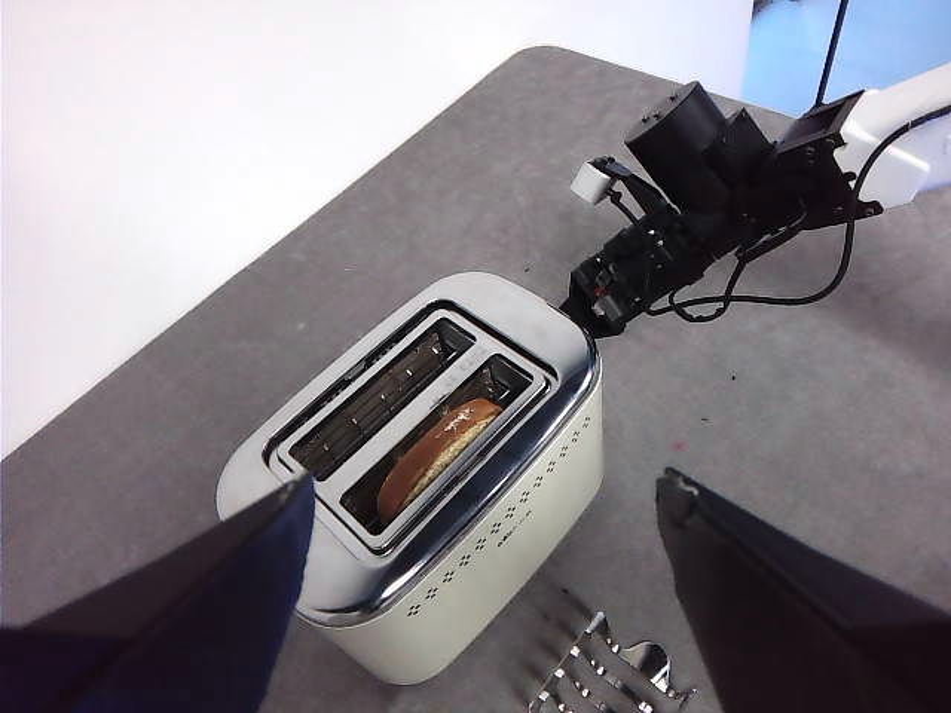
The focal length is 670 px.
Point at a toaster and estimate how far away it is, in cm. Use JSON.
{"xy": [433, 492], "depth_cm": 39.3}
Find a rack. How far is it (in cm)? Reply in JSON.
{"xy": [609, 676], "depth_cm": 48.7}
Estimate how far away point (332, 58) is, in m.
0.765
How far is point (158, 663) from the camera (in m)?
0.079
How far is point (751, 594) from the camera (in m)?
0.095
